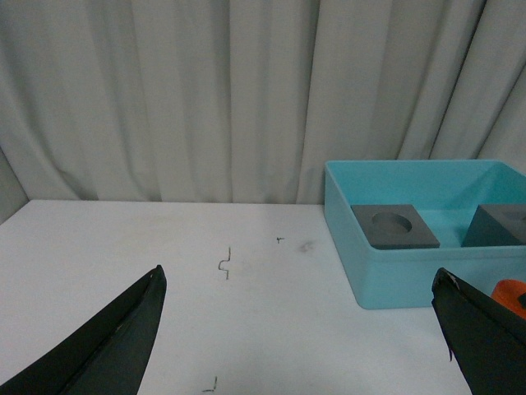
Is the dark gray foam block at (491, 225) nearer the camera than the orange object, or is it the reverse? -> the orange object
